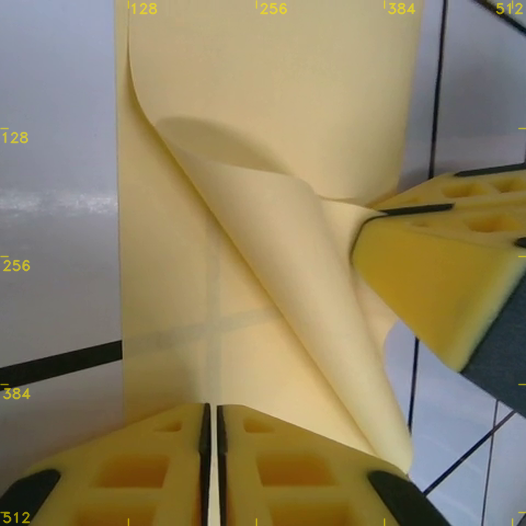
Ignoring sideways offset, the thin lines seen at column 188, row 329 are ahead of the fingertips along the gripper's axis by 0.009 meters.
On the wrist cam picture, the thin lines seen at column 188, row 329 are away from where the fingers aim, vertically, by 0.018 meters up.
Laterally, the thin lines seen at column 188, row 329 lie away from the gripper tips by 0.006 meters to the left.
